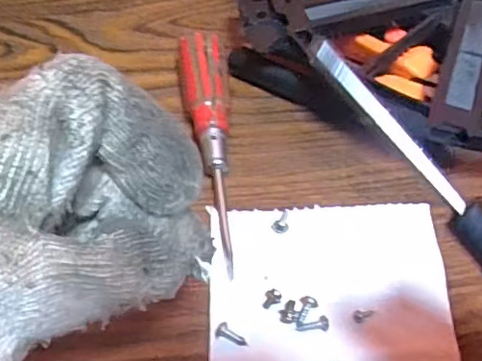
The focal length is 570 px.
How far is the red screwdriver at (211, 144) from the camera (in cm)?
28.8
